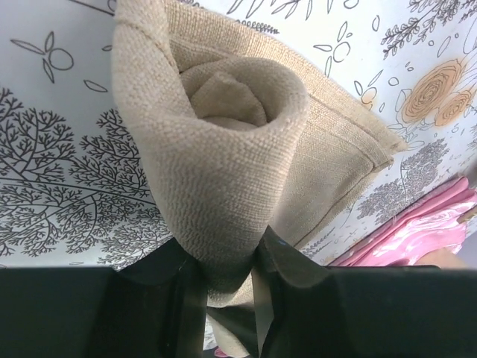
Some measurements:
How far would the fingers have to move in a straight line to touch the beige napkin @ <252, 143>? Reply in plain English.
The gap is 8.2 centimetres.
